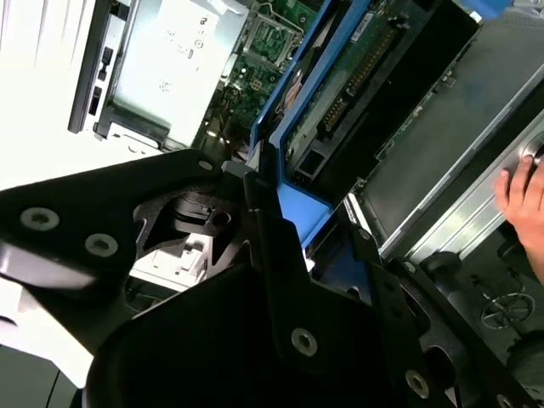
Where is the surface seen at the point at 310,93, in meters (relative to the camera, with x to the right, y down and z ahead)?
(0.017, -0.048, 0.147)

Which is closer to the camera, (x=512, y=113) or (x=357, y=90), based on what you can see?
(x=357, y=90)

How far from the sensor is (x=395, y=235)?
0.365 meters

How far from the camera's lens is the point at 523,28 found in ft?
1.091

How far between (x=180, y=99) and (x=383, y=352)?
0.268 meters

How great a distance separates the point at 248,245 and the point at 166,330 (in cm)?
3.6

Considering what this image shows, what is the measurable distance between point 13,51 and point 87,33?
2.48 inches

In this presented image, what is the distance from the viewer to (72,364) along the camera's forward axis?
65mm

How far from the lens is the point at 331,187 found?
0.452ft

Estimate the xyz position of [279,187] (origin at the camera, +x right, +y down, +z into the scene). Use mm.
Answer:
(3, -6, 127)

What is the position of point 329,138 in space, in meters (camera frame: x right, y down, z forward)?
(0.022, -0.025, 0.129)

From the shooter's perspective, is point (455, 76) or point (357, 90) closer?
point (357, 90)

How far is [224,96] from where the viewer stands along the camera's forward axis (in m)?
0.426

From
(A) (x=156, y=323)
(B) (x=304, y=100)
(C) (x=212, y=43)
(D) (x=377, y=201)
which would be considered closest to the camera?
(A) (x=156, y=323)

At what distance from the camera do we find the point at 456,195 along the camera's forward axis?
0.334 meters

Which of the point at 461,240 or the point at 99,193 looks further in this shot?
the point at 461,240

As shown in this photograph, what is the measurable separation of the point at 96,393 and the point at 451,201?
0.356 meters

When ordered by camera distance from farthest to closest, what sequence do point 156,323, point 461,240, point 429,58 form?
point 461,240, point 429,58, point 156,323

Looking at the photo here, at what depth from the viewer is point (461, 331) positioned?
10.1cm

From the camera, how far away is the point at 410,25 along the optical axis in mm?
107

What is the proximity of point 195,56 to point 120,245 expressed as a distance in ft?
0.792

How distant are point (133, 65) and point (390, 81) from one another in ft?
0.763

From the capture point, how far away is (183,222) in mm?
105
